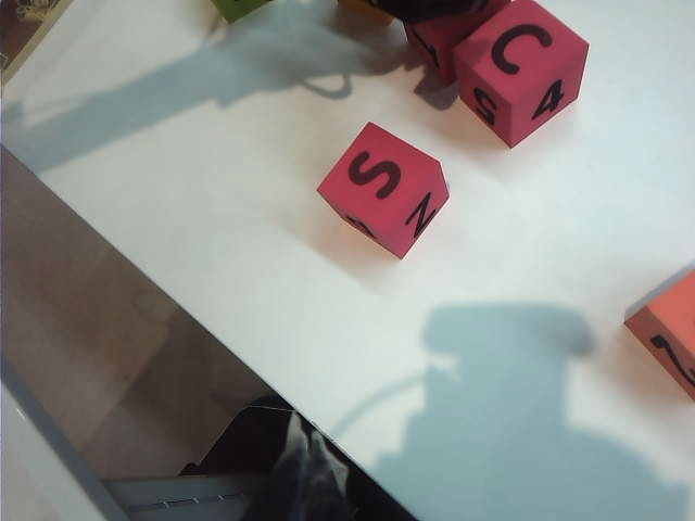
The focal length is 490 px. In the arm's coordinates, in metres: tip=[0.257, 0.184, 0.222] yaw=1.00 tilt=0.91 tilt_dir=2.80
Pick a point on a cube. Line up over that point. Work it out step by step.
Cube: pixel (665, 325)
Going straight down, the gripper lands at: (440, 437)
Gap right in the image ≈ 0.105 m
Gap up in the image ≈ 0.050 m
Image right, in the arm's axes = (cos(yaw), sin(yaw)) = (cos(1.00), sin(1.00)) = (0.540, 0.841)
Image up, in the arm's axes = (-sin(yaw), cos(yaw)) = (-0.841, 0.540)
Move = gap right * image right + gap up * image up = 0.105 * (0.540, 0.841) + 0.050 * (-0.841, 0.540) = (0.015, 0.115) m
Goal = tip + move = (0.257, 0.184) + (0.015, 0.115) = (0.272, 0.299) m
Distance to move = sqrt(0.015^2 + 0.115^2) = 0.116 m
Already lined up (within 0.02 m)? 0.116 >= 0.02, so no
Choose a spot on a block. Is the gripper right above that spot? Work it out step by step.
Block: pixel (384, 187)
Going straight down, the gripper lands at: (440, 437)
Gap right in the image ≈ -0.018 m
Gap up in the image ≈ 0.128 m
Image right, in the arm's axes = (cos(yaw), sin(yaw)) = (cos(1.00), sin(1.00)) = (0.540, 0.841)
Image up, in the arm's axes = (-sin(yaw), cos(yaw)) = (-0.841, 0.540)
Move = gap right * image right + gap up * image up = -0.018 * (0.540, 0.841) + 0.128 * (-0.841, 0.540) = (-0.117, 0.054) m
Goal = tip + move = (0.257, 0.184) + (-0.117, 0.054) = (0.140, 0.238) m
Distance to move = sqrt((-0.117)^2 + 0.054^2) = 0.129 m
Lined up (within 0.02 m)? 0.129 >= 0.02, so no
